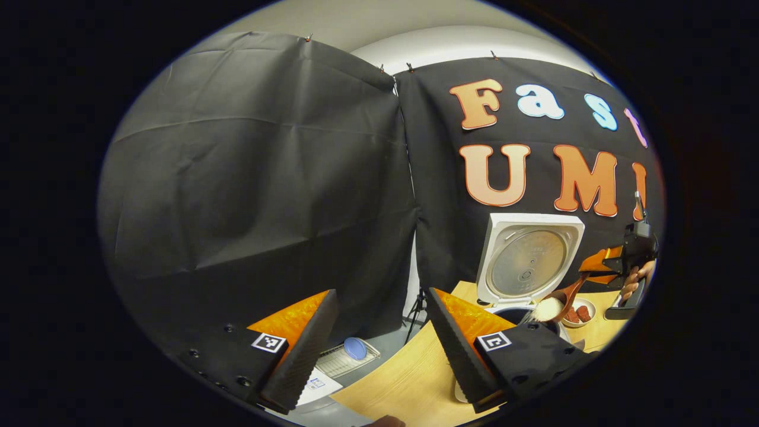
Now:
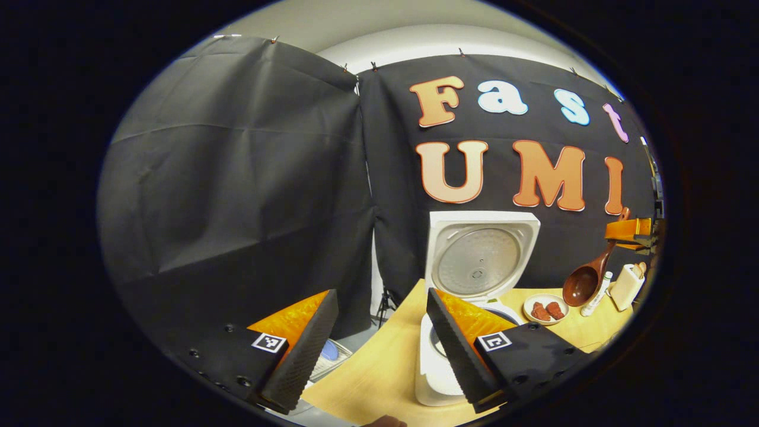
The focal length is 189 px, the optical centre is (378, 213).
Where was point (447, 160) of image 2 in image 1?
[490, 163]
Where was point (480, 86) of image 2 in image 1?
[518, 90]
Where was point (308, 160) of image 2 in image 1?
[356, 159]
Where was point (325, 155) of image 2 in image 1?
[372, 154]
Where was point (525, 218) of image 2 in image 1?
[572, 221]
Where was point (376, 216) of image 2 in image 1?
[418, 217]
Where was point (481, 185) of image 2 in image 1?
[524, 189]
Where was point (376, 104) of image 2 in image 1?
[416, 105]
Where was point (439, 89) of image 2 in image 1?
[478, 91]
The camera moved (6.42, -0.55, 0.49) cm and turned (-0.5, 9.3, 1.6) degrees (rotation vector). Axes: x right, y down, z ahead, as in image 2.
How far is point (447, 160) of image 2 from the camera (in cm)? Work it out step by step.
In image 1: (490, 163)
Lens distortion: too large to triangulate
Depth by eye: about 77.4 cm
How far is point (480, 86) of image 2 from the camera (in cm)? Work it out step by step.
In image 1: (518, 90)
Lens distortion: too large to triangulate
Depth by eye: about 58.5 cm
